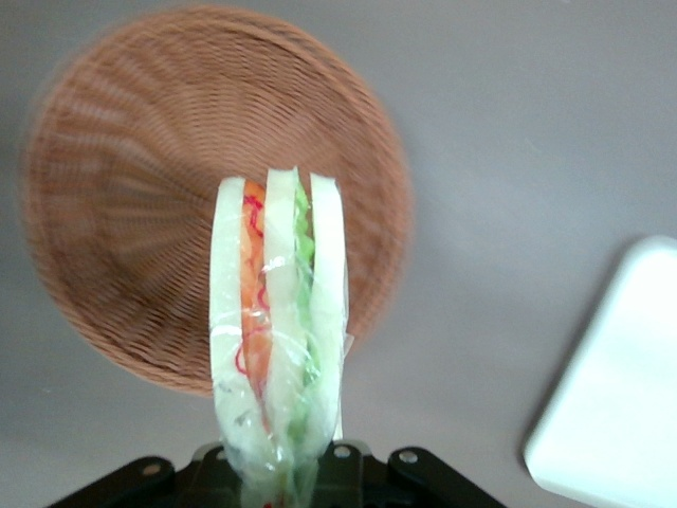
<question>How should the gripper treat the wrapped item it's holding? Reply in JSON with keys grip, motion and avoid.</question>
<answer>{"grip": "light, just enough that the plastic wrap doesn't slip", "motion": "slow and smooth, lower it gently before release", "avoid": "squeezing the soft bread or tearing the wrap"}</answer>
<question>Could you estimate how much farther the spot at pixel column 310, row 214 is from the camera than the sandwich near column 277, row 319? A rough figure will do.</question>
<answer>22 mm.</answer>
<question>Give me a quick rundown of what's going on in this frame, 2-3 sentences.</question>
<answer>A black gripper at the bottom edge is holding a plastic-wrapped sandwich upright in view, in front of a round brown wicker basket. The basket looks empty and sits on a plain grey surface. A white object with rounded corners is partly cut off at the right edge.</answer>
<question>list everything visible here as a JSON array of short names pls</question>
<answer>["wrapped sandwich", "round wicker basket", "white rounded-corner object", "black gripper", "grey surface"]</answer>
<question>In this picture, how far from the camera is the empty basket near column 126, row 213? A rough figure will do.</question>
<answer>345 mm.</answer>
